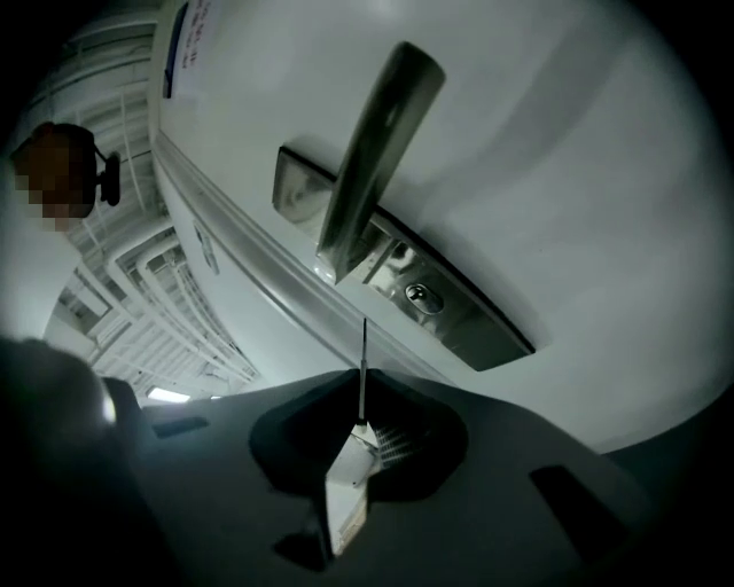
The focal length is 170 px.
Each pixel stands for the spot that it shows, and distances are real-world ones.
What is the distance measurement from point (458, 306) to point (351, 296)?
0.420 ft

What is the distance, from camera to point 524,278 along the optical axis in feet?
0.34

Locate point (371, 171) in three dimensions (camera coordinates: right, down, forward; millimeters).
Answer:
(1, -52, 67)

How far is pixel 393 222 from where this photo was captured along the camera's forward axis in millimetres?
134

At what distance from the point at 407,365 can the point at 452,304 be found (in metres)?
0.14

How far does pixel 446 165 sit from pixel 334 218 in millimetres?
82

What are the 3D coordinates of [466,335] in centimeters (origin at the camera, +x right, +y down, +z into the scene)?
(9.5, 4.4, 15.2)

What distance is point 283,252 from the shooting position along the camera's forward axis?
0.24 metres

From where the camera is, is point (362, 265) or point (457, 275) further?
point (362, 265)

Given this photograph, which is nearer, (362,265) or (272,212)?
(362,265)

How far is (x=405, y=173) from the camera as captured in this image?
109mm

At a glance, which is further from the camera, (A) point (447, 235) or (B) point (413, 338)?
(B) point (413, 338)

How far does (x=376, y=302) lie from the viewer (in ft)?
0.67

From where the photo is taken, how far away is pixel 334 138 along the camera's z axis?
0.11 meters

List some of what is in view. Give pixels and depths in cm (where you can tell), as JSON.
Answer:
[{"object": "keyhole", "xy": [420, 294], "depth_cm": 15.0}, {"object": "key", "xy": [364, 373]}]

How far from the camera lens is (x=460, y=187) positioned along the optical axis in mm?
97

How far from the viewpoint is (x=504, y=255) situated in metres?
0.11

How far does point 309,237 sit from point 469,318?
0.19 metres
